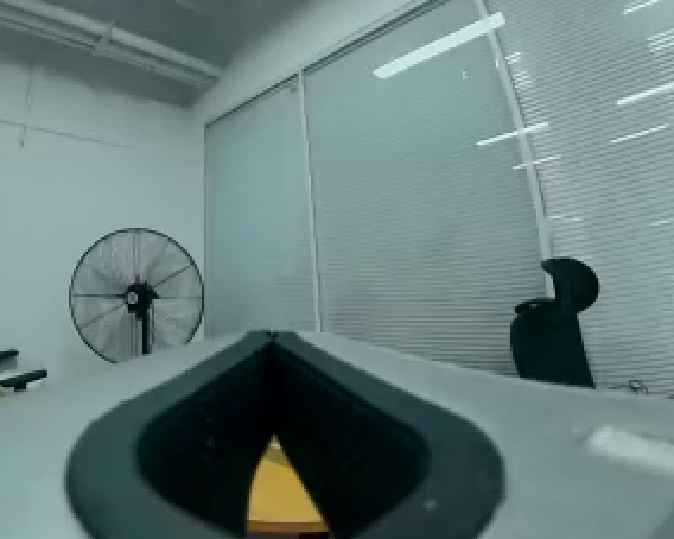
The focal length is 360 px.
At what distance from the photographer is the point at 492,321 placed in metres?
1.399

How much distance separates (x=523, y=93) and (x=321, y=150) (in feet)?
3.302

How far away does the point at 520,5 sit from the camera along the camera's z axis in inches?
44.40

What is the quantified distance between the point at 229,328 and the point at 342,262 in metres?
1.013

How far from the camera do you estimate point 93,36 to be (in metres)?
1.566

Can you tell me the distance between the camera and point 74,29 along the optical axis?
57.38 inches

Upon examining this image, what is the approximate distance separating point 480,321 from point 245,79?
198.7 centimetres

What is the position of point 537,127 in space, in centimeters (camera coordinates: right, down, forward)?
(75.8, -47.5, 120.1)

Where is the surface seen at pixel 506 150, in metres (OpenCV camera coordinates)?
(0.661, -0.416, 1.291)

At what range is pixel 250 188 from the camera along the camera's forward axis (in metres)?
2.161

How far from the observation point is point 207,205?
2.457m

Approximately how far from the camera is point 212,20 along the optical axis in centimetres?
220.5

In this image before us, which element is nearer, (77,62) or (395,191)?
(395,191)

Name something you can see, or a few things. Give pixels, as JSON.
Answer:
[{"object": "table", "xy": [283, 492]}]

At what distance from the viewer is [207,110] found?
2.403 meters

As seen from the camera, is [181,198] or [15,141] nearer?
[15,141]

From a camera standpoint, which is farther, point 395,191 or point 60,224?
point 60,224

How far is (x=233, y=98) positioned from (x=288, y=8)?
73.3cm
